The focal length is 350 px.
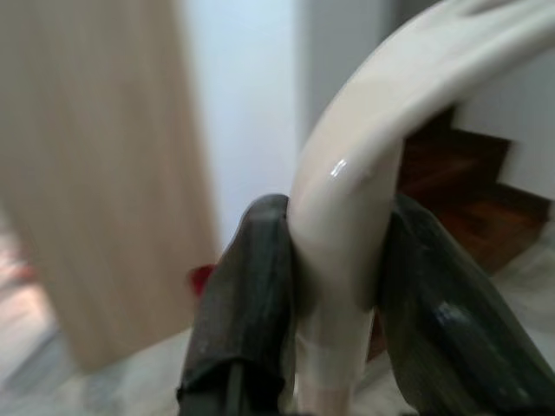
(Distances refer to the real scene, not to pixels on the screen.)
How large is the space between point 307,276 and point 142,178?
88.3 centimetres

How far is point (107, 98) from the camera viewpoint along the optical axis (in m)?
0.813

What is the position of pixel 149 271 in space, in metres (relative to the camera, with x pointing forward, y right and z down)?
(1.003, -0.369, 0.197)

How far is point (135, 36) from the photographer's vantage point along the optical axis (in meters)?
0.811

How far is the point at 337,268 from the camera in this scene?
7.0 centimetres

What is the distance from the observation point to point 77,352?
0.990 m

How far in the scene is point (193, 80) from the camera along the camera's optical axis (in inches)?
32.83

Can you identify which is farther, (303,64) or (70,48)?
(70,48)

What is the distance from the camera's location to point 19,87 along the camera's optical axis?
0.791 m

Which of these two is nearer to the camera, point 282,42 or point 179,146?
point 282,42

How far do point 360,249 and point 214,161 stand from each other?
2.713ft

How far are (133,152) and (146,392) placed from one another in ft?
2.193

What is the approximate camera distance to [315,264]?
71mm

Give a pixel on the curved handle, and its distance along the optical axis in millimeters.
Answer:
(347, 217), 64 millimeters

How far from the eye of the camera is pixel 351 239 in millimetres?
66

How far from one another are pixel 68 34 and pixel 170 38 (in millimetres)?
225

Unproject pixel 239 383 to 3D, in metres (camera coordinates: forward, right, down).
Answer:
(0.083, -0.009, 0.043)

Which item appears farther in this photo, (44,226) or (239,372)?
(44,226)
